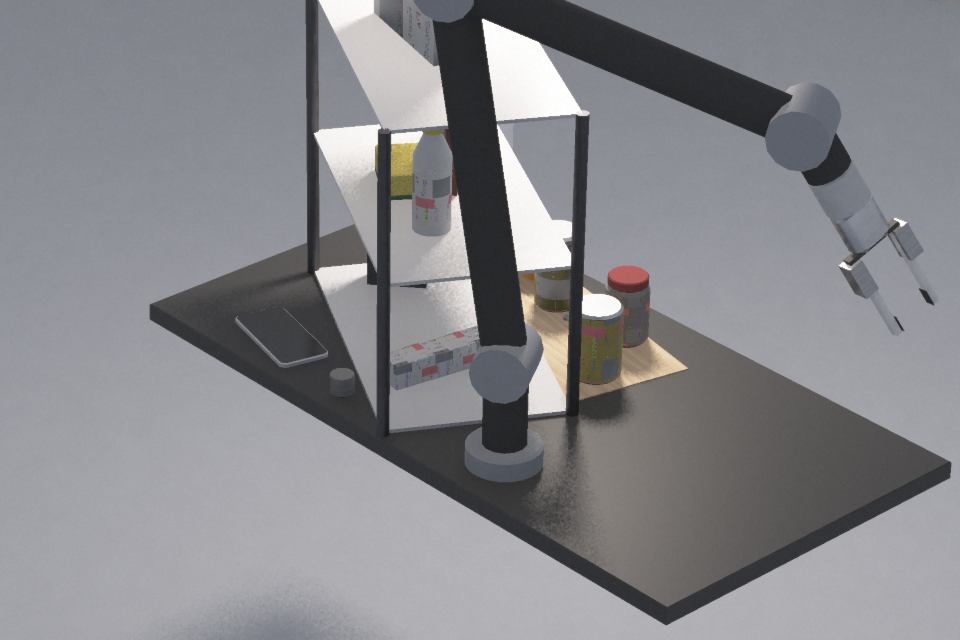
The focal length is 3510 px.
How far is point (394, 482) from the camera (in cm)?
614.6
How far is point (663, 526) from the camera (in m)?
4.614
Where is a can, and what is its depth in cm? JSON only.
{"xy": [601, 339], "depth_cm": 489.6}
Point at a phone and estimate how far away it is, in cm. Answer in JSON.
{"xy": [281, 337], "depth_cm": 502.6}
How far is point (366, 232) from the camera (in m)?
4.826
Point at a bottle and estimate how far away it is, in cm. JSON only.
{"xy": [432, 185], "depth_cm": 478.0}
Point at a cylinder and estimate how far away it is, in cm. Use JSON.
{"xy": [342, 382], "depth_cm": 488.3}
